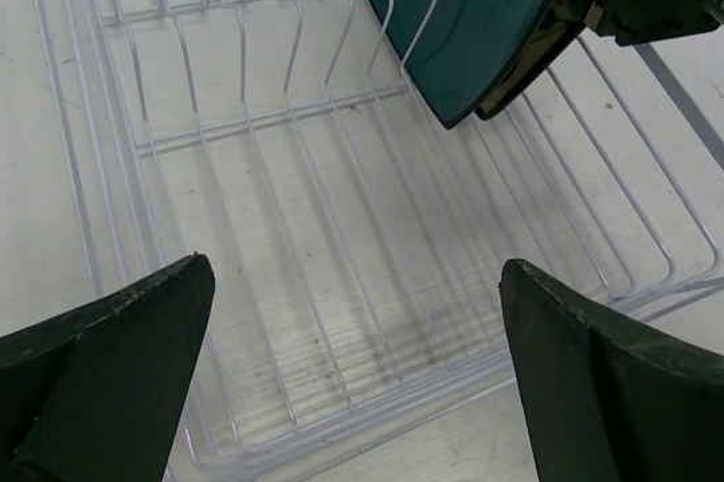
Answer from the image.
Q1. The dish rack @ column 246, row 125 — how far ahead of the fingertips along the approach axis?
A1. Around 189 mm.

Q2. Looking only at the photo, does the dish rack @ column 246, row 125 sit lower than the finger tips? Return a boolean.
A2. False.

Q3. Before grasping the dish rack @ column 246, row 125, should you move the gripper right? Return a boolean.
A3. False

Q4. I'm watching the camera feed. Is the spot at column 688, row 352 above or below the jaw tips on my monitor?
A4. Below.

